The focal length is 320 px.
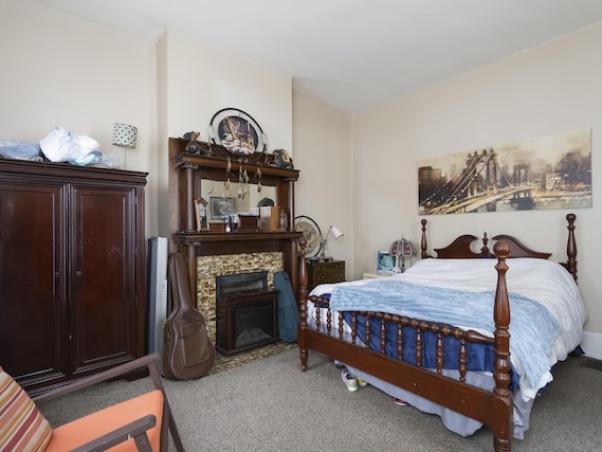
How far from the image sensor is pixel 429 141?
4257mm

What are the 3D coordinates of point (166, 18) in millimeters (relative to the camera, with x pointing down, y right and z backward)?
(-1948, -1262, -3001)

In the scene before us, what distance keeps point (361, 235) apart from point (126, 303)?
3.43 m

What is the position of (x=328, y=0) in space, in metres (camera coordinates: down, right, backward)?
(-1.94, 0.24, -2.74)

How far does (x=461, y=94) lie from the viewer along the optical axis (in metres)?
3.95

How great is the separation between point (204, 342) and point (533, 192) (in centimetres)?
360

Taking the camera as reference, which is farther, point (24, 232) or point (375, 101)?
point (375, 101)

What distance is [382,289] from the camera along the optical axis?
8.29 ft

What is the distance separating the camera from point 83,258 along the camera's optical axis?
2503 millimetres

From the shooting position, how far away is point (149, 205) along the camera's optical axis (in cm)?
339

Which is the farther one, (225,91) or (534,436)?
(225,91)

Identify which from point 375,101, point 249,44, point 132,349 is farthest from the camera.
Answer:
point 375,101

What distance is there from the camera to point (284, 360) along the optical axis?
9.92 ft

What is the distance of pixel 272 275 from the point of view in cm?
386

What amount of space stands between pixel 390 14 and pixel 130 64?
262 centimetres

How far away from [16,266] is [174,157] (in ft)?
5.04

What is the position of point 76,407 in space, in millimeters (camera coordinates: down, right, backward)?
(1285, -1592, -2270)

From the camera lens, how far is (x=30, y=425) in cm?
124

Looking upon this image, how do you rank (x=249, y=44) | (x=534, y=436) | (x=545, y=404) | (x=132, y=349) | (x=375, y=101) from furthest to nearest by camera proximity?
(x=375, y=101), (x=249, y=44), (x=132, y=349), (x=545, y=404), (x=534, y=436)

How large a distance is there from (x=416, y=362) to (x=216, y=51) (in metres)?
3.54

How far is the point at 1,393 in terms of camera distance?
1202 mm

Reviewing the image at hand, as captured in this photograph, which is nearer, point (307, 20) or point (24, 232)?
point (24, 232)

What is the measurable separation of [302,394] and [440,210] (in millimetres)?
2876
